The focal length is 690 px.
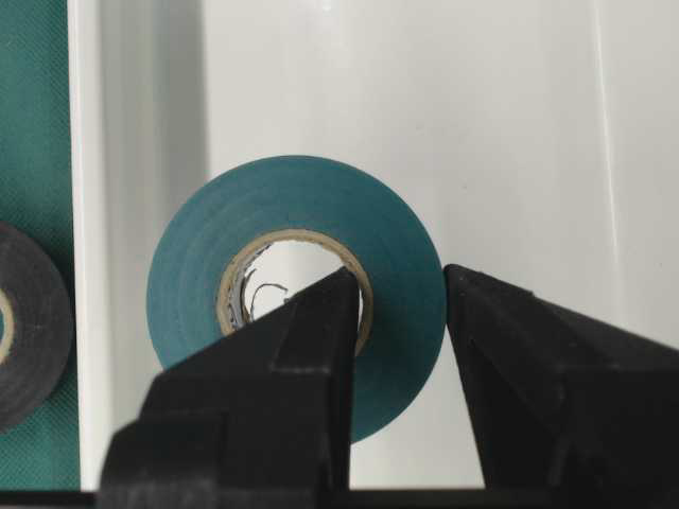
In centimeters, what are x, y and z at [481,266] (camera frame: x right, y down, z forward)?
(5.6, 0.1, 26.6)

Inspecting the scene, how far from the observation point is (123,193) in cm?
21.0

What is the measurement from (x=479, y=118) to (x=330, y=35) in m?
0.07

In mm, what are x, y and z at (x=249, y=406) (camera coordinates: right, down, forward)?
(-10, 16, 80)

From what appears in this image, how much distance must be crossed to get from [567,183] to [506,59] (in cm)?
5.5

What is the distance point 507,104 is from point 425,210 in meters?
0.06

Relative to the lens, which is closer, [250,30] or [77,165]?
[77,165]

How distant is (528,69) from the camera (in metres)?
0.28

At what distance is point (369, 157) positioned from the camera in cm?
25.9

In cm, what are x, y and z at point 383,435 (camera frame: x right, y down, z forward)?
(1.8, 6.2, 25.2)

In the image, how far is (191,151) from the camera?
0.24 m

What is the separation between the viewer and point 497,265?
0.27 metres

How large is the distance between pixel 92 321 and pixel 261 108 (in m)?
0.10

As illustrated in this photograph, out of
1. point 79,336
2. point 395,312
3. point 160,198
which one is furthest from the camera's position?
point 160,198

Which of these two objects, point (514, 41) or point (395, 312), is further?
point (514, 41)

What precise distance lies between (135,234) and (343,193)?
0.09m

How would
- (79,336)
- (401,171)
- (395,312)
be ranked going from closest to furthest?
(395,312) → (79,336) → (401,171)

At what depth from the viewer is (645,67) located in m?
0.27

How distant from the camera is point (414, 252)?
0.16 meters

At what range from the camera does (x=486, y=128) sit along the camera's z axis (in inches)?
10.67

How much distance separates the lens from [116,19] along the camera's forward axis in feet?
0.70

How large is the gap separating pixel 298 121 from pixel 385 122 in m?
0.03

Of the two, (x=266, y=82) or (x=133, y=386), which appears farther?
(x=266, y=82)
